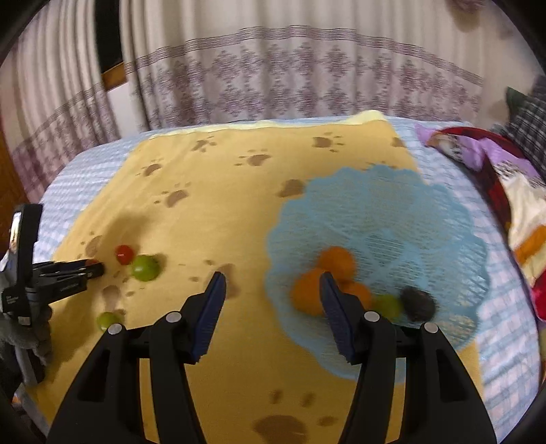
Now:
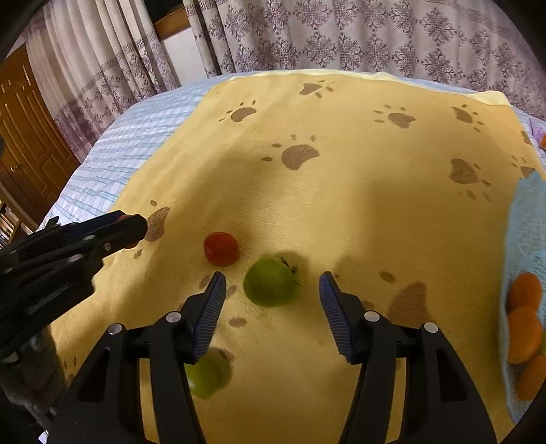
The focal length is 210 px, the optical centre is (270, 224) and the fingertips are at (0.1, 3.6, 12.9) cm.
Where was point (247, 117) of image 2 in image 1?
[154, 171]
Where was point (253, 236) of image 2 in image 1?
[141, 247]
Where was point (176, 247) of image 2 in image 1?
[104, 259]
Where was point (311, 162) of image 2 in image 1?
[182, 201]
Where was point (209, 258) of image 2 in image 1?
[117, 260]
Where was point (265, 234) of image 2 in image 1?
[147, 245]
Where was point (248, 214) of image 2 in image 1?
[140, 235]
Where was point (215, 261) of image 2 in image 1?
[122, 262]
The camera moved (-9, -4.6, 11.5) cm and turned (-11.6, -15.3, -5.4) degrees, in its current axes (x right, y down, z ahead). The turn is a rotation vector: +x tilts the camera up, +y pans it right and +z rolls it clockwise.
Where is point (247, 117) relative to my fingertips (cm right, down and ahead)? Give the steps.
Same point in image 1: (154, 171)
Lens distortion: too large to triangulate
Depth by eye: about 28.9 cm
Right of the camera: about -3.5 cm
Down from the camera: about -16.2 cm
From the fingertips = (right, down, depth) - fingertips = (-3.5, -16.2, 28.9) - (0.1, 3.6, 12.9) = (-3.6, -19.8, 16.0) cm
Is that point where the fingertips would close? no
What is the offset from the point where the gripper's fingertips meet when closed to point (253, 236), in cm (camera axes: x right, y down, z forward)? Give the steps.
Same point in image 1: (141, 247)
Lens distortion: too large to triangulate
Depth by eye: about 17.2 cm
Right of the camera: about -1.5 cm
Down from the camera: about 1.1 cm
From the fingertips = (right, down, depth) - fingertips = (-1.5, 1.1, 17.2) - (0.1, 3.6, 12.9) = (-1.6, -2.5, 4.3) cm
Is that point where the fingertips would close? no
